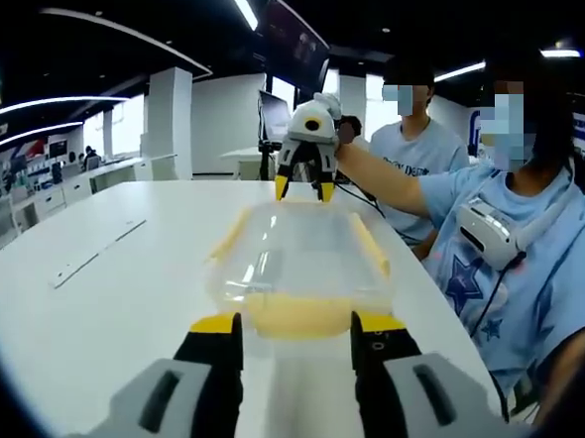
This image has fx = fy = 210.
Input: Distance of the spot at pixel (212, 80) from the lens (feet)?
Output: About 13.0 feet
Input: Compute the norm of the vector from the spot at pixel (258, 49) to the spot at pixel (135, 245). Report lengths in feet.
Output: About 2.5 feet
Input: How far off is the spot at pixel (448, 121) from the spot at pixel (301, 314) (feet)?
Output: About 19.2 feet
